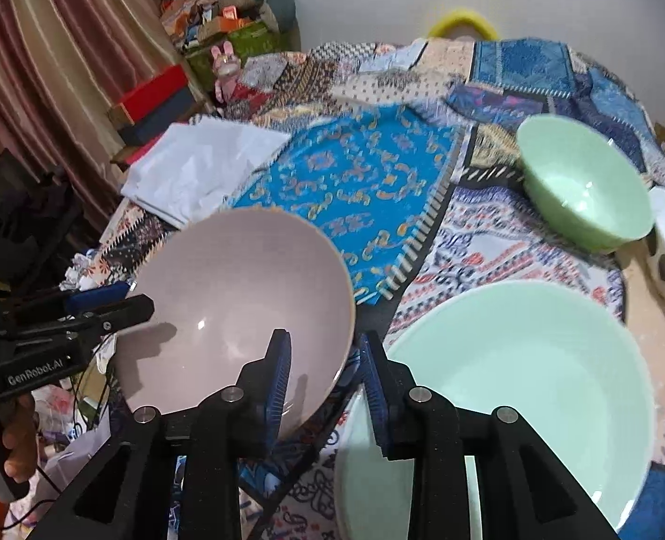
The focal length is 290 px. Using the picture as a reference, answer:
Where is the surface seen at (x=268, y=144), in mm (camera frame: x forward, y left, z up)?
(539, 127, 253)

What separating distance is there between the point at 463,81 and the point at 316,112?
0.355m

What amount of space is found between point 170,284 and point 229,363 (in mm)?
64

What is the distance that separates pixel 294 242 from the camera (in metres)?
0.163

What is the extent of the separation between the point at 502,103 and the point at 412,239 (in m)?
0.303

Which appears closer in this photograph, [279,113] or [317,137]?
[317,137]

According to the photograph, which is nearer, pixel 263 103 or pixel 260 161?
pixel 260 161

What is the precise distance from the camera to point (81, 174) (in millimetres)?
1018

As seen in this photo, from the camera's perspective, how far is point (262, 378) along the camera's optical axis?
8.4 centimetres

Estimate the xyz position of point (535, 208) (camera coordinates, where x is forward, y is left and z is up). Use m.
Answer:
(0.196, -0.169, 0.051)

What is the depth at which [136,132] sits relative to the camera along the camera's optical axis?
69.3 centimetres

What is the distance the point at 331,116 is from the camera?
0.488 meters

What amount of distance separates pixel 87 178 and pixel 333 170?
152.2cm

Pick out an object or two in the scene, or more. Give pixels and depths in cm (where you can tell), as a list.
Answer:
- green bowl (581, 178)
- large pale green plate (520, 381): 13.0 cm
- pink bowl (232, 301): 18.0 cm

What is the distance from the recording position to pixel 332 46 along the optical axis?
2.488 ft

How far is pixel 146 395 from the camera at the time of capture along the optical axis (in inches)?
5.22

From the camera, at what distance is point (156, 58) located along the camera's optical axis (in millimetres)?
1044

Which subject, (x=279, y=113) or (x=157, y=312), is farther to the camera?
(x=279, y=113)
